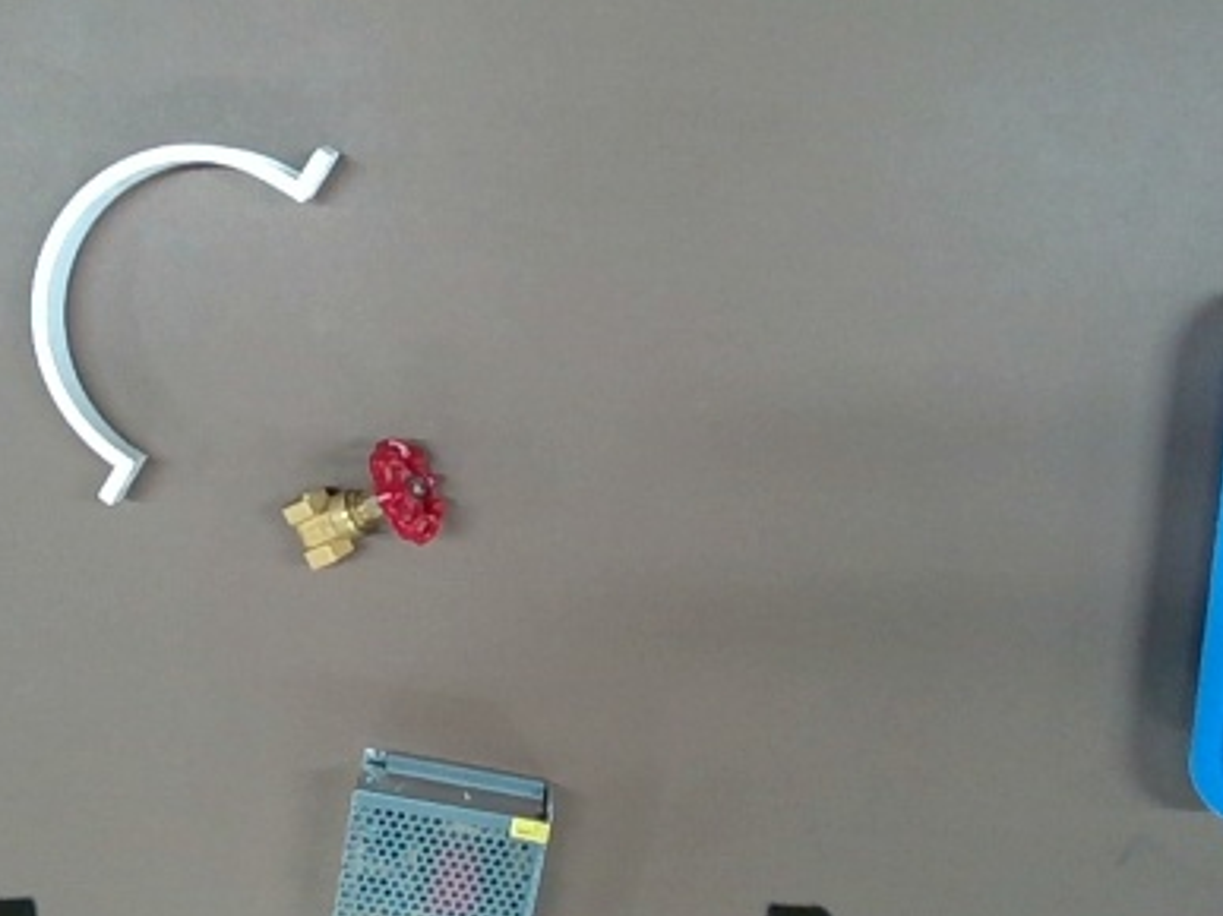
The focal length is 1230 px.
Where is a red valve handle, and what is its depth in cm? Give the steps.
Location: (399, 465)
Opposite edges: (384, 440), (432, 536)
Span in pixels = sqrt((432 - 384)^2 + (536 - 440)^2) = 107 px
True span: about 5.0 cm
Distance from the camera = focal length * true span / span in pixels = 1230 * 5.0 / 107 = 57.5 cm
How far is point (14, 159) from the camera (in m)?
0.58
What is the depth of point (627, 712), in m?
0.63
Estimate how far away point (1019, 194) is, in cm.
57.3
